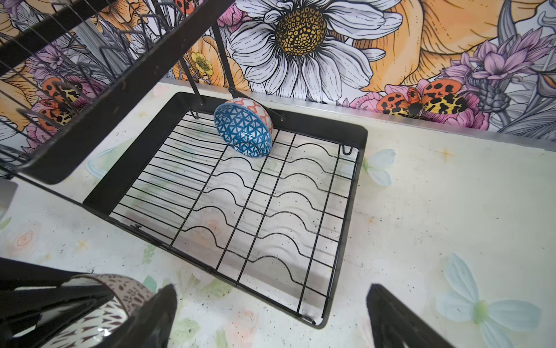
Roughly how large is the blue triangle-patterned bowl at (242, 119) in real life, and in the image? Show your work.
Actual span ≈ 11.5 cm
Opposite edges: (230, 99), (262, 156)
Span in the image = √((262 − 230)² + (156 − 99)²) = 65 px
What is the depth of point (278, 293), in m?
0.286
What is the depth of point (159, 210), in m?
0.371
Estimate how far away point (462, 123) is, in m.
0.400
